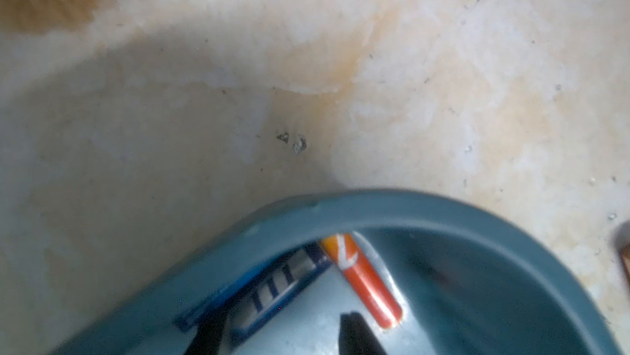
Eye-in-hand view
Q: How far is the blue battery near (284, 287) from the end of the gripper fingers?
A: About 1.3 cm.
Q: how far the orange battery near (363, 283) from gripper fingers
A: About 2.9 cm.
